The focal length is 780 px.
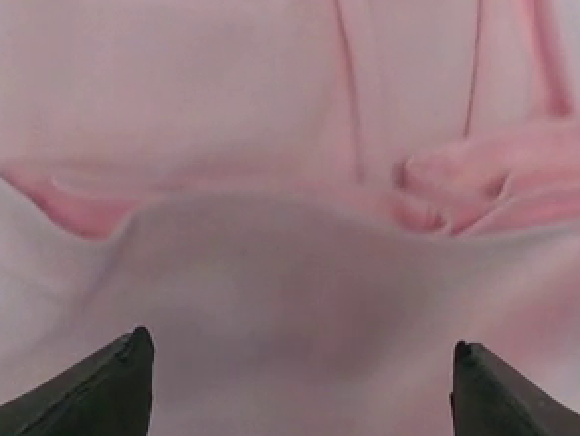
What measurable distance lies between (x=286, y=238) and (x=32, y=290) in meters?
0.071

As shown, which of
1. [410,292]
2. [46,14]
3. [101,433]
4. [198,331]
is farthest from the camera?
[410,292]

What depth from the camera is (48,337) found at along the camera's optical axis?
0.677 feet

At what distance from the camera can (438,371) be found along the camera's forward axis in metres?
0.248

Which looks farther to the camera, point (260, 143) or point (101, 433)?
point (260, 143)

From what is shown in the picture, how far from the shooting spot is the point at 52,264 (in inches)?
8.08

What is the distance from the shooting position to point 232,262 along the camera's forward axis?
22.1cm

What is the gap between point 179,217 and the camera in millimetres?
215

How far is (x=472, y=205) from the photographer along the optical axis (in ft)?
0.790

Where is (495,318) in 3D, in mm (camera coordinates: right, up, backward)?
(69, -33, -254)

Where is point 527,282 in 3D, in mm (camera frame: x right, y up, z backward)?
(80, -22, -256)

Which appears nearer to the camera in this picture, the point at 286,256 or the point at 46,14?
the point at 46,14

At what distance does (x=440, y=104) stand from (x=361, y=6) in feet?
0.127

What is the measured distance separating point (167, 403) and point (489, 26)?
0.151m

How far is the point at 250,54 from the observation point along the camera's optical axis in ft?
0.715

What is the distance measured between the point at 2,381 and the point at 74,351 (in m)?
0.019

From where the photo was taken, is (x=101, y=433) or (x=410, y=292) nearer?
(x=101, y=433)

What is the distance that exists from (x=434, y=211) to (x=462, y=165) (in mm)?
17

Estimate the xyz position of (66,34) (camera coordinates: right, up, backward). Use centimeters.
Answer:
(-5.6, 4.6, -20.1)

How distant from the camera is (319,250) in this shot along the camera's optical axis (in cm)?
23.0

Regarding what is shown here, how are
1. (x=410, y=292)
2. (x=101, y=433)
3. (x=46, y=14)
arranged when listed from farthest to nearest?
(x=410, y=292) → (x=46, y=14) → (x=101, y=433)

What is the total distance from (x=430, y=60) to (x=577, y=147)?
0.200ft

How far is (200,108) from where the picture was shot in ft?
0.705
